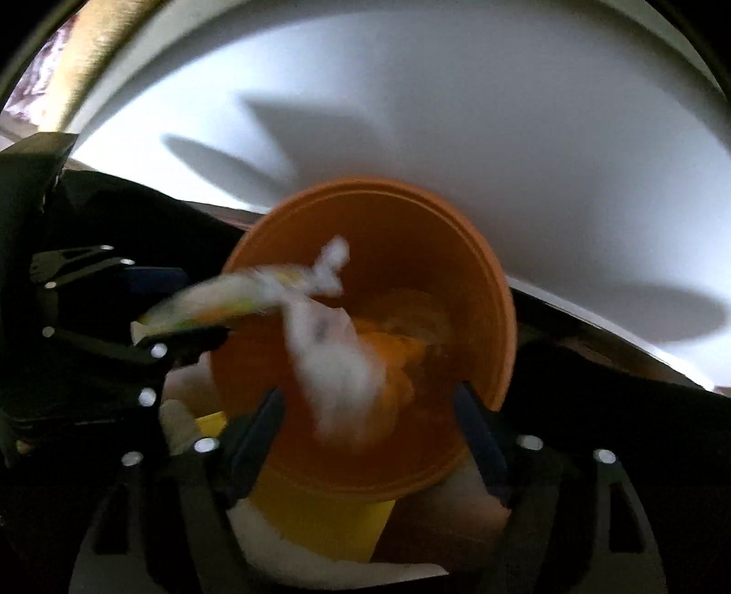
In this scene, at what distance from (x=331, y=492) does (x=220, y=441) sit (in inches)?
4.73

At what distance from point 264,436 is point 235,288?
87 millimetres

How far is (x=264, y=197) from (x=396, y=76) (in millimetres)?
312

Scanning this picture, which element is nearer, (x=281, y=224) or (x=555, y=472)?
(x=555, y=472)

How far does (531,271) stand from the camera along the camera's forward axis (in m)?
0.258

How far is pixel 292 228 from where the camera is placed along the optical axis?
25.1 cm

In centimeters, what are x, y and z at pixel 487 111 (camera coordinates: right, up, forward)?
(5.7, 8.9, 10.4)

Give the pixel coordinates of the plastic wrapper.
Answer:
[338, 360]

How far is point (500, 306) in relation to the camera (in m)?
0.173

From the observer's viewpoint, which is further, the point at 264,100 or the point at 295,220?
the point at 295,220

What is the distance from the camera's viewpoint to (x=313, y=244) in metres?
0.277

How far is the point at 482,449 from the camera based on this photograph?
8.3 centimetres

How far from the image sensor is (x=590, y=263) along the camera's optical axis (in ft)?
0.584

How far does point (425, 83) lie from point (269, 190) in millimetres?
285

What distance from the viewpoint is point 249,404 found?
0.711ft

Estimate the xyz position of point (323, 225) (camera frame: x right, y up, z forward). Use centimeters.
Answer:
(-4.0, 6.8, 26.1)

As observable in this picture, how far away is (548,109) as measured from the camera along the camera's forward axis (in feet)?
0.265

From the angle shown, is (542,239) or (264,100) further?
(542,239)
